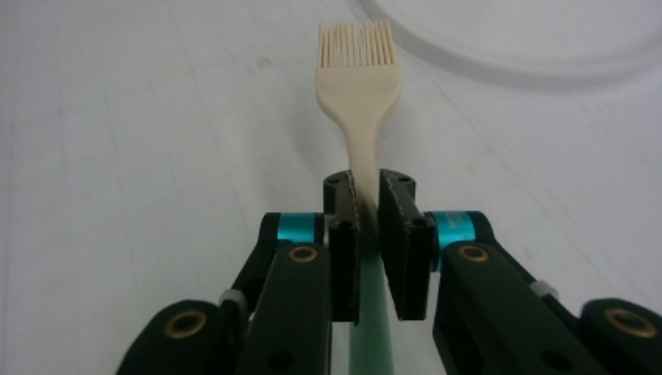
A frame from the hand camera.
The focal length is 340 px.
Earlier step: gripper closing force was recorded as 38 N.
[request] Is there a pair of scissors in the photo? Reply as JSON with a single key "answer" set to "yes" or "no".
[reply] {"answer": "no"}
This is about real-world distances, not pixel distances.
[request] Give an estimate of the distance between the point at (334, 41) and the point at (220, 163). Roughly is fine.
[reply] Approximately 8 centimetres.
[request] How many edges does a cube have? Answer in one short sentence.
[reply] A cube has 12 edges.
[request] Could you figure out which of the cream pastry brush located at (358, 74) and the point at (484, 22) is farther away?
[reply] The point at (484, 22).
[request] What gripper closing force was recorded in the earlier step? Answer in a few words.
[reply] 38 N
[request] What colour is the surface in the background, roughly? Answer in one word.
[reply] White
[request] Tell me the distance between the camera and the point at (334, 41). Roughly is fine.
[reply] I'd estimate 14 centimetres.
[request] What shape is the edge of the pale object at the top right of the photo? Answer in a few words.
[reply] Curved, like an arc
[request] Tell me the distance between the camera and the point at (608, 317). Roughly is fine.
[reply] Estimated at 5 centimetres.
